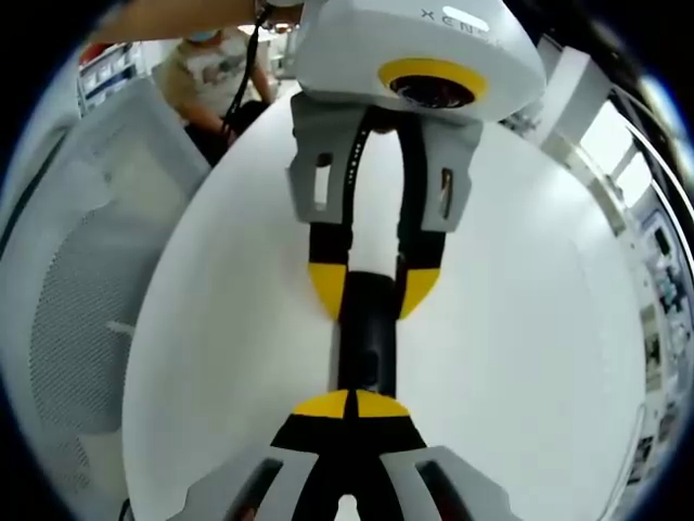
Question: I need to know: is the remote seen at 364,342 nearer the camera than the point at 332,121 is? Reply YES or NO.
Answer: NO

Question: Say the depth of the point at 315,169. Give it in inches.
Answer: 3.9 inches

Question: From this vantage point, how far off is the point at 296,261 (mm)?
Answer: 176 millimeters

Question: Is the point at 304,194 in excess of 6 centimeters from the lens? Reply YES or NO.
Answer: YES

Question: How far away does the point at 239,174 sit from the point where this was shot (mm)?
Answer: 212 millimeters

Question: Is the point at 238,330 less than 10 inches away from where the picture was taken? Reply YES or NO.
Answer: YES

